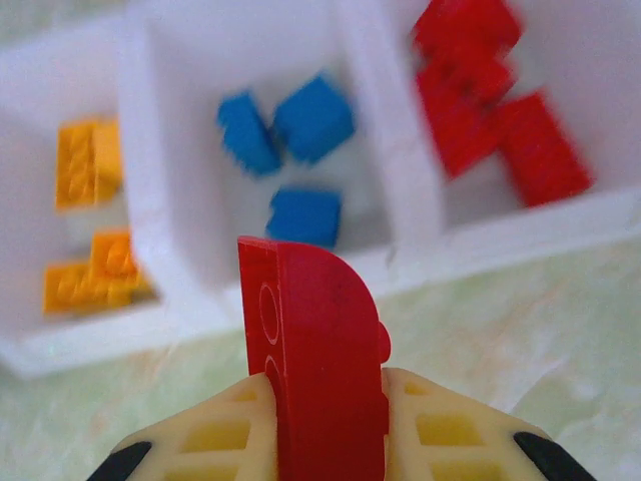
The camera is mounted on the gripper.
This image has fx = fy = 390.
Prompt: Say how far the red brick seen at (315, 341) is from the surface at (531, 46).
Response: about 0.267 meters

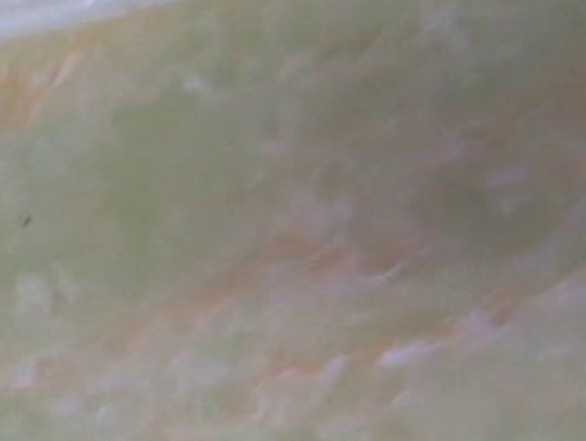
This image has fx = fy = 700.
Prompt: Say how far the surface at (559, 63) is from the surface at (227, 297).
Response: about 0.122 meters

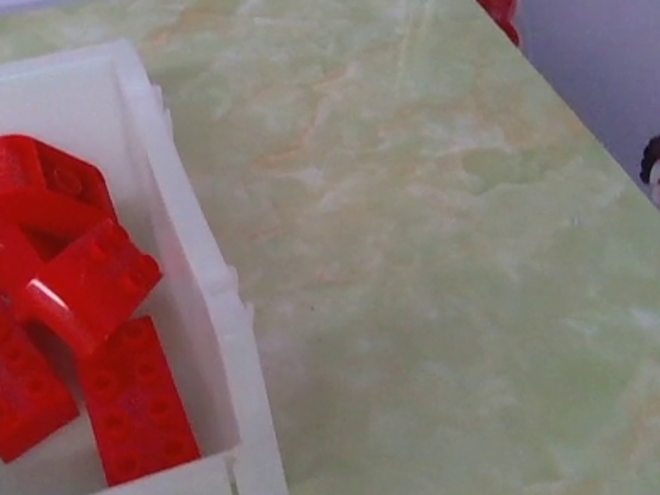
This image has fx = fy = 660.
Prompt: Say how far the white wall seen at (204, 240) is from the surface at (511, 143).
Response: about 0.206 meters

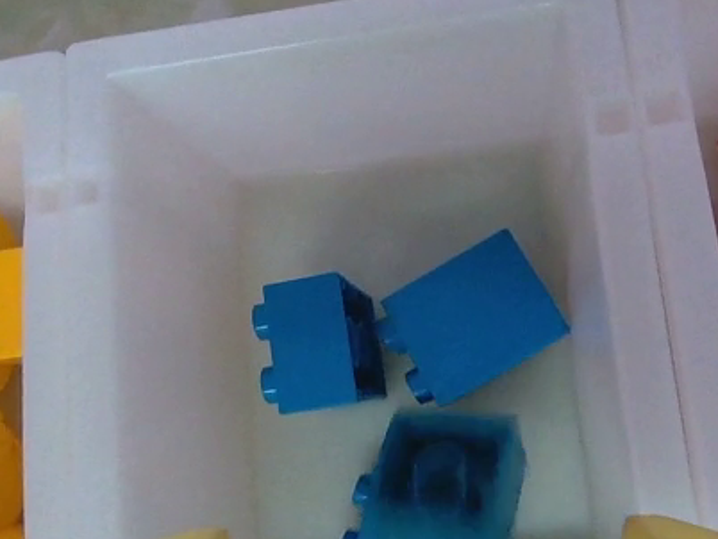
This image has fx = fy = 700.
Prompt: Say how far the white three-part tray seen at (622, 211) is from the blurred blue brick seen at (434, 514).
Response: about 0.099 meters

